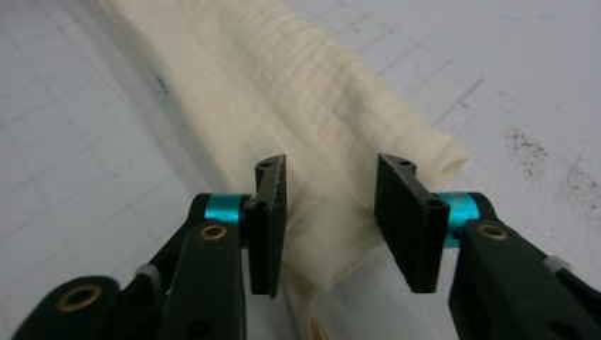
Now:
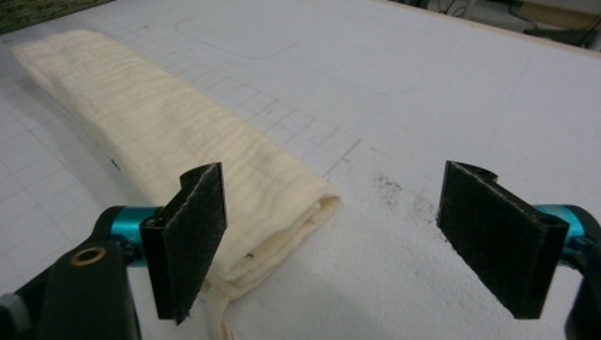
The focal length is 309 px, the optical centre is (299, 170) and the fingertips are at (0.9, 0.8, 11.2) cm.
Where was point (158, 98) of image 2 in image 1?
[214, 5]
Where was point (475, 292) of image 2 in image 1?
out of view
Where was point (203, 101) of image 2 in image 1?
[271, 6]
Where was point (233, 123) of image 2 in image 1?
[311, 41]
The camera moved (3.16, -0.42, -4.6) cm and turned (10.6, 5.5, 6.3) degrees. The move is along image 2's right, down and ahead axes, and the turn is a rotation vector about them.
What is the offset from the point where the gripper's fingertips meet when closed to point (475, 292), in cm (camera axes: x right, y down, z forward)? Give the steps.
In image 1: out of view, so can't triangulate
Depth ≈ 14.5 cm
Right of the camera ≈ 8.4 cm
Down from the camera ≈ 5.8 cm
From the fingertips = (right, down, depth) − fingertips = (8.4, 5.8, 14.5) − (0.9, 0.8, 11.2) = (7.5, 5.0, 3.3) cm
Between the fingers? no
